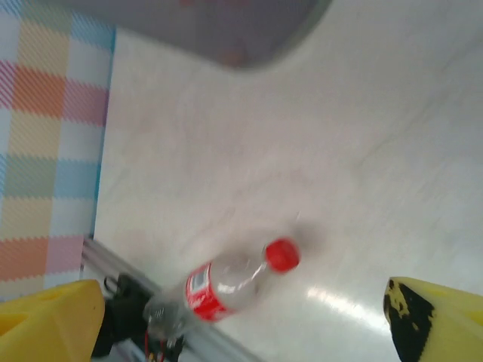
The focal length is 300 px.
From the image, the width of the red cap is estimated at 30 mm.
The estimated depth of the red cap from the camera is 261 mm.
